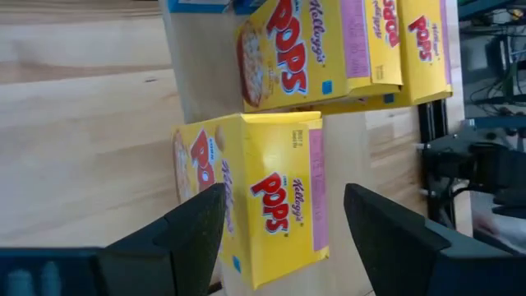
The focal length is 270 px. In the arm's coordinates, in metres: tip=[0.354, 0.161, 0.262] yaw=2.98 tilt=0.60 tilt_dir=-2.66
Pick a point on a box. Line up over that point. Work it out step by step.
Box: pixel (259, 193)
Going straight down, the gripper lands at: (287, 196)
Error right in the picture ≈ -0.012 m
Error up in the picture ≈ 0.002 m
Picture right, in the arm's axes = (cos(yaw), sin(yaw)) = (cos(2.98), sin(2.98)) = (-0.987, 0.161)
Picture up, in the arm's axes = (-sin(yaw), cos(yaw)) = (-0.161, -0.987)
Move = error right × picture right + error up × picture up = -0.012 × (-0.987, 0.161) + 0.002 × (-0.161, -0.987) = (0.012, -0.004) m
New position = tip + move = (0.354, 0.161) + (0.012, -0.004) = (0.366, 0.157) m
Length of the move = √(0.012² + (-0.004)²) = 0.013 m
Already lined up (within 0.02 m)? 0.013 < 0.02, so yes
